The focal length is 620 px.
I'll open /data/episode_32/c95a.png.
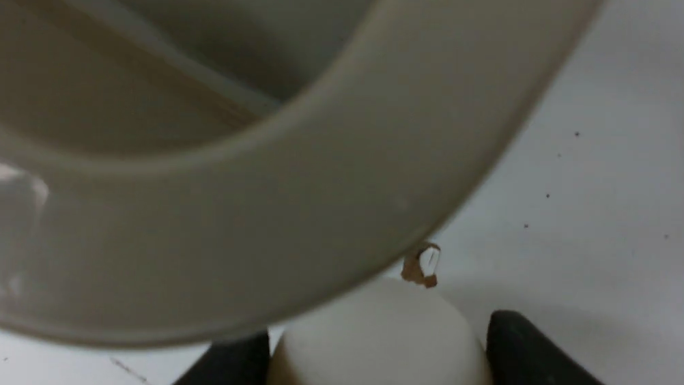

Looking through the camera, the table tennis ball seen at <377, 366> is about 9 cm away.
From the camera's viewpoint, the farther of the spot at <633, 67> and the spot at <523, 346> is the spot at <633, 67>.
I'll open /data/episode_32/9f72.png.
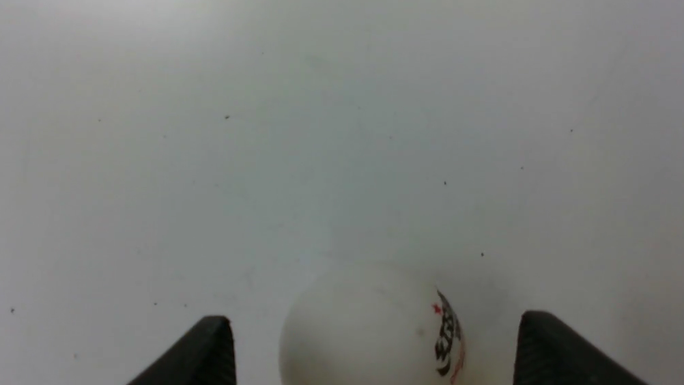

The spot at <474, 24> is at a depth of 17 cm.
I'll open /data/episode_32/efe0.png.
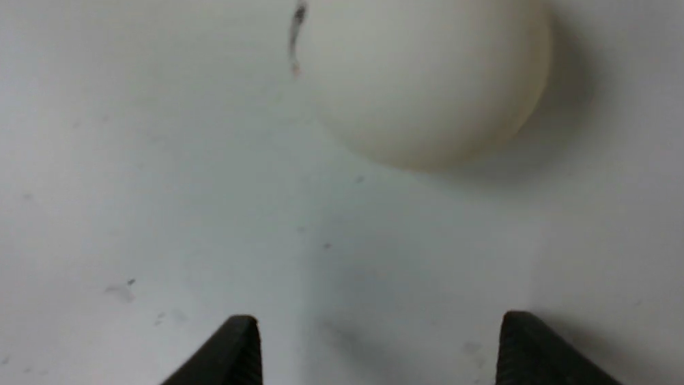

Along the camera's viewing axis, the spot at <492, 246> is 13 cm out.
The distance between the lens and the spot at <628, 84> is 11 cm.
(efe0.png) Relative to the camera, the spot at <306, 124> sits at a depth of 13 cm.
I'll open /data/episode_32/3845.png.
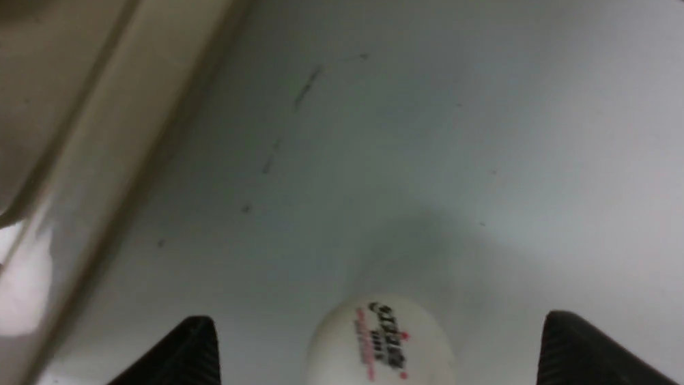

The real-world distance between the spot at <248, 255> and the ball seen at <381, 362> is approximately 6 cm.
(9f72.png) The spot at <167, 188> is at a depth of 16 cm.
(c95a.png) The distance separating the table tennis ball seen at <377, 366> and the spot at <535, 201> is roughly 6 cm.
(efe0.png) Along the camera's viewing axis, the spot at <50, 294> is 15 cm out.
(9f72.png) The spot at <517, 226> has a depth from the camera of 16 cm.
